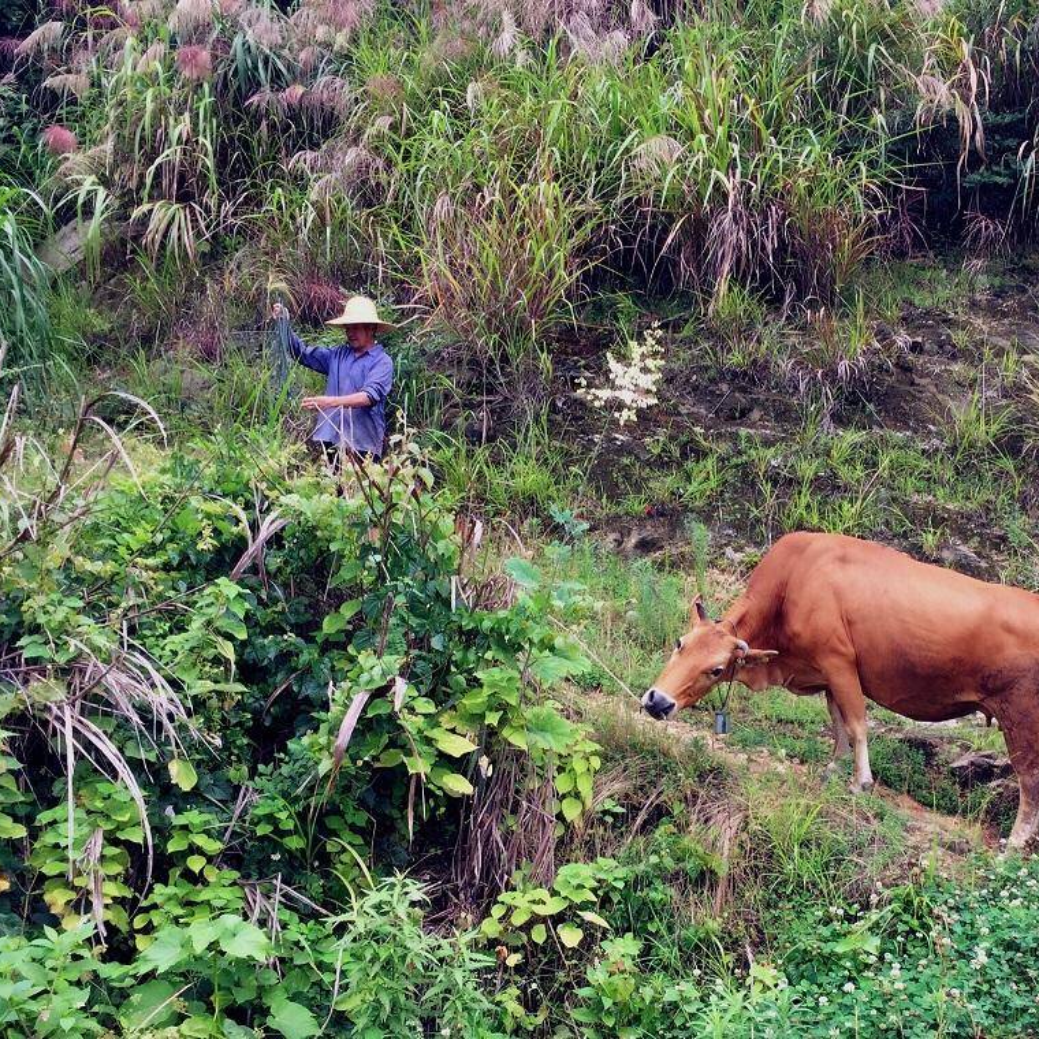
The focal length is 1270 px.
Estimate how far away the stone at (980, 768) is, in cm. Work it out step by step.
Edges: (950, 775), (1008, 760)
True size ≈ 28.2 cm
Size in the image = sqrt((1008 - 950)^2 + (775 - 760)^2) = 60 px
Distance from the camera = focal length * true size / size in the image = 1270 * 28.2 / 60 = 596.9 cm
